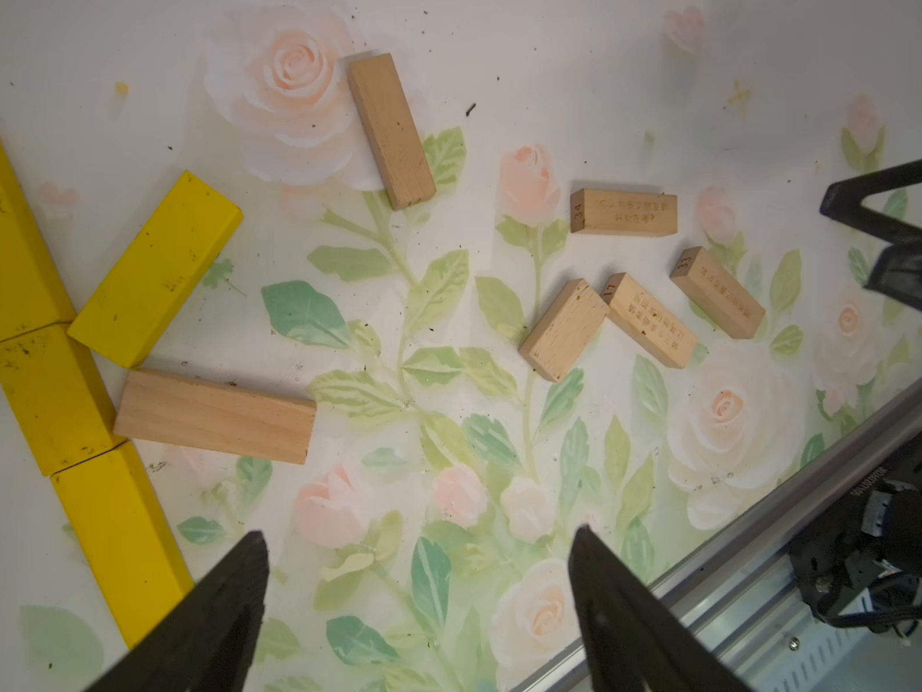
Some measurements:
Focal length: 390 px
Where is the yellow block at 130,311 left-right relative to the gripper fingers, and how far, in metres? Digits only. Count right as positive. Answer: -0.138
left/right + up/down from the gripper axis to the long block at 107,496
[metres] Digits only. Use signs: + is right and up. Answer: (-0.147, -0.056)
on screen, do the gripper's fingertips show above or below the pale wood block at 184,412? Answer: below
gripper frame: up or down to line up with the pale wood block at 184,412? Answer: down
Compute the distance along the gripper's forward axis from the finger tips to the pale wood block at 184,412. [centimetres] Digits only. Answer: 9.1
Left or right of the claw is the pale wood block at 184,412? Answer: left
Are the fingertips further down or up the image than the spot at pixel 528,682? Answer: up
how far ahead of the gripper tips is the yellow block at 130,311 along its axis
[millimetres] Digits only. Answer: 106
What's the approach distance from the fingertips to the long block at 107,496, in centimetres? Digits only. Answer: 6.7
